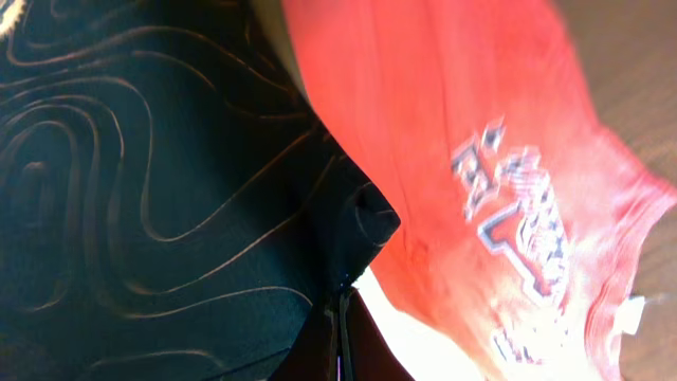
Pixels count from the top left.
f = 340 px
Of point x=455, y=306 and point x=172, y=156, the one nearer the lens is point x=172, y=156.
From where the picture was taken, point x=533, y=212 is about 28 cm away.
Relative to the camera, point x=655, y=298 is deeper than point x=277, y=28 by 6 cm.
The depth of point x=566, y=198 is 28 cm.
By my estimate, point x=676, y=249 is 30 cm from the camera.
As the crow flies, point x=533, y=212 to point x=277, y=28 is 25 cm.
